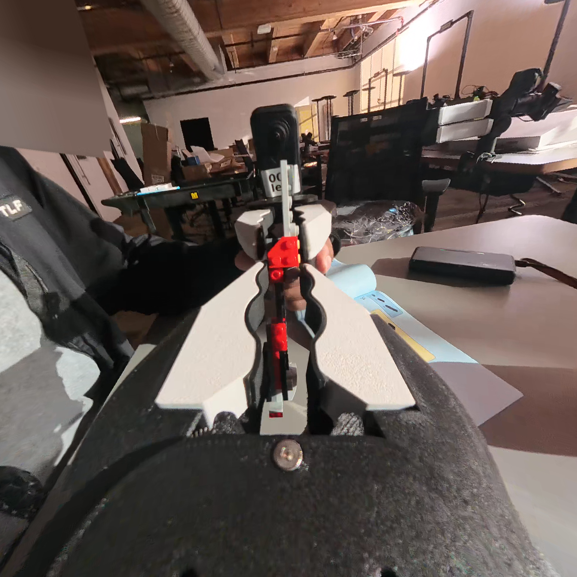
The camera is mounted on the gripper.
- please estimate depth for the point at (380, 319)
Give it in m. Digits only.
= 0.094
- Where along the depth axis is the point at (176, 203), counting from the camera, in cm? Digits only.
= 167.3
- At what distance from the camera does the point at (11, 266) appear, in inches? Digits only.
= 9.0
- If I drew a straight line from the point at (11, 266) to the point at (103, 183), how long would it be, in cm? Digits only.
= 629.1
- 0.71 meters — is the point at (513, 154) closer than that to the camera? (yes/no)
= no
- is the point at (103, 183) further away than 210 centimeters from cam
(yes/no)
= yes
